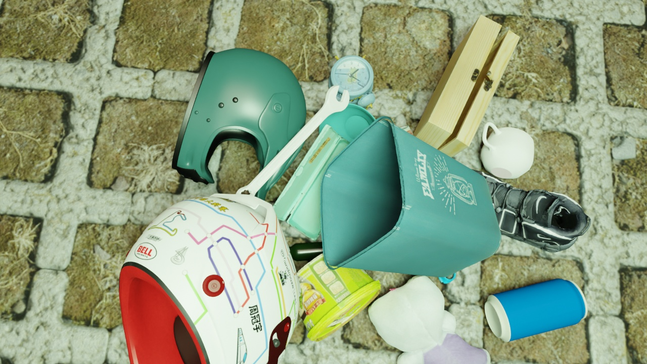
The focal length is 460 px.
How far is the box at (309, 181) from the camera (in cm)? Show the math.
Edges: (346, 141), (292, 226)
Real size ≈ 17.7 cm
Size in the image = √((346 − 292)² + (226 − 141)²) = 101 px
Distance from the camera = focal length × real size ÷ size in the image = 460 × 17.7 ÷ 101 = 80.6 cm
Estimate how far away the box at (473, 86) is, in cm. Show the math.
Edges: (499, 24), (436, 148)
Real size ≈ 25.0 cm
Size in the image = √((499 − 436)² + (148 − 24)²) = 139 px
Distance from the camera = focal length × real size ÷ size in the image = 460 × 25.0 ÷ 139 = 82.7 cm
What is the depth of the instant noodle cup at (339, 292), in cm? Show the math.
Edges: (307, 337), (378, 280)
Real size ≈ 14.9 cm
Size in the image = √((378 − 307)² + (337 − 280)²) = 91 px
Distance from the camera = focal length × real size ÷ size in the image = 460 × 14.9 ÷ 91 = 75.3 cm
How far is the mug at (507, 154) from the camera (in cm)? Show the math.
Edges: (507, 127), (507, 178)
Real size ≈ 9.3 cm
Size in the image = 178 − 127 = 51 px
Distance from the camera = focal length × real size ÷ size in the image = 460 × 9.3 ÷ 51 = 83.9 cm
